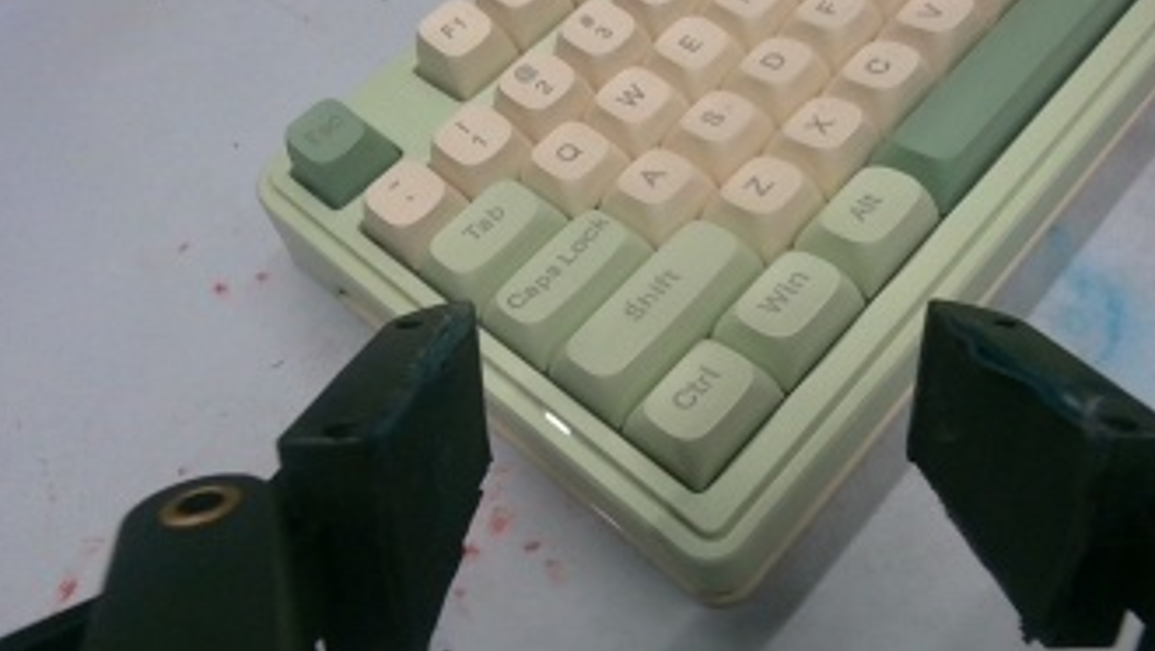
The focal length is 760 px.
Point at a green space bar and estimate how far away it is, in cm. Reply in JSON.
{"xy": [953, 134], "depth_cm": 14.1}
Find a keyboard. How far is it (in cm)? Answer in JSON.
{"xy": [694, 169], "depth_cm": 14.7}
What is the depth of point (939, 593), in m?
0.130
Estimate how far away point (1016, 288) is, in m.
0.155
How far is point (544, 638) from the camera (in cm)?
13.9
